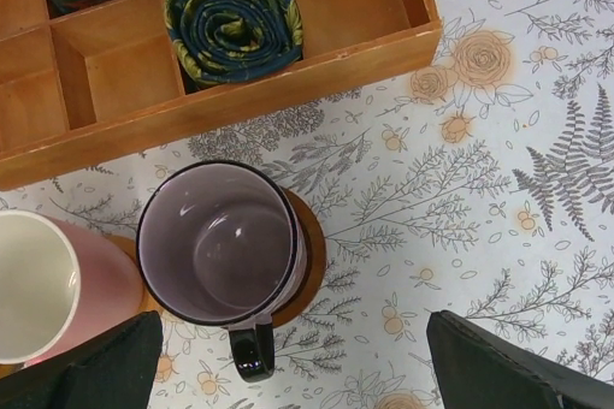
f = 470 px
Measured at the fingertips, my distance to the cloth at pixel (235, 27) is twenty-five centimetres.
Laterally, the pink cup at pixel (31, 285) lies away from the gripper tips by eighteen centimetres to the left.
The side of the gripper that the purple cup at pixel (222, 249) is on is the left.
